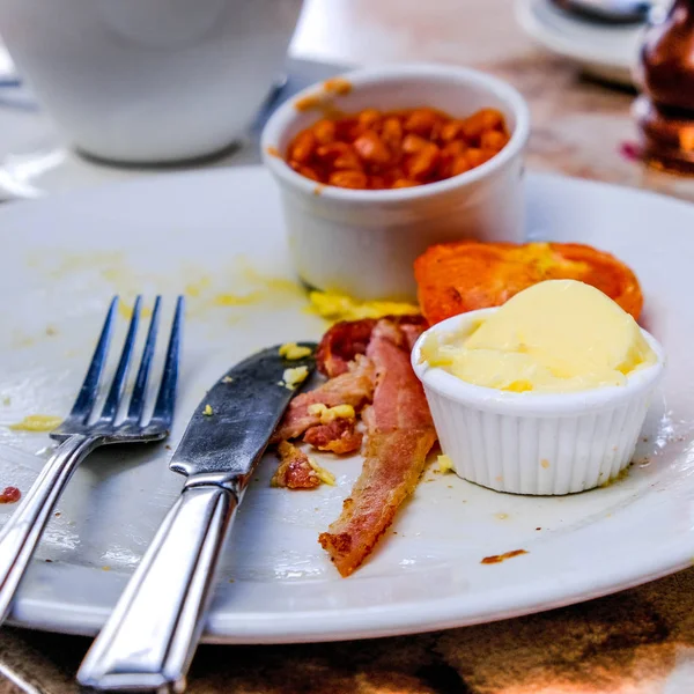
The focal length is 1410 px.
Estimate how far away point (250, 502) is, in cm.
41.0
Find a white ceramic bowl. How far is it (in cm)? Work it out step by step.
Position in the image: (403, 215)
Endpoints: (292, 250), (525, 106)
Apparent span = √((525 − 292)² + (250 − 106)²) = 274 px
Actual span ≈ 9.8 cm
Depth = focal length × actual span ÷ apparent span = 1410 × 9.8 ÷ 274 = 50.4 cm
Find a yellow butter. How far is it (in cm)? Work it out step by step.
Position in the image: (547, 342)
Endpoints: (422, 354), (642, 336)
Apparent span = √((642 − 422)² + (354 − 336)²) = 221 px
Actual span ≈ 6.3 cm
Depth = focal length × actual span ÷ apparent span = 1410 × 6.3 ÷ 221 = 40.2 cm
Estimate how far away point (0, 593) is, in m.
0.350
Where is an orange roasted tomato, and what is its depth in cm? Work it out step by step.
Position in the image: (514, 273)
Endpoints: (414, 275), (632, 273)
Apparent span = √((632 − 414)² + (275 − 273)²) = 218 px
Actual span ≈ 7.2 cm
Depth = focal length × actual span ÷ apparent span = 1410 × 7.2 ÷ 218 = 46.6 cm
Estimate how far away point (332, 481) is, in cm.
41.8
